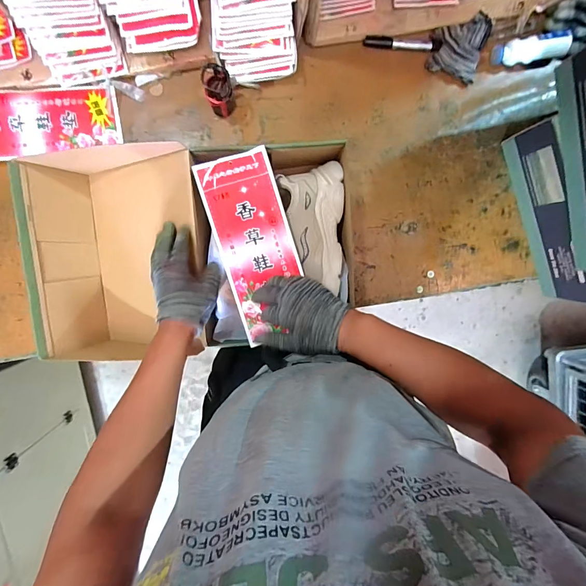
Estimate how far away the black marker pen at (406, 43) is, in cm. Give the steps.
Edge pixels: (362, 40), (440, 46)
Real size parallel to the image plane: about 14.6 cm
Size in pixels = sqrt((440 - 362)^2 + (46 - 40)^2) = 78 px
Focal length: about 340 px
Distance from the camera = focal length * real size / size in pixels = 340 * 14.6 / 78 = 63.6 cm
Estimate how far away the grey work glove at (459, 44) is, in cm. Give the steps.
Edge pixels: (480, 11), (455, 79)
Real size parallel to the image plane: about 13.4 cm
Size in pixels = sqrt((480 - 455)^2 + (79 - 11)^2) = 72 px
Distance from the camera = focal length * real size / size in pixels = 340 * 13.4 / 72 = 63.3 cm
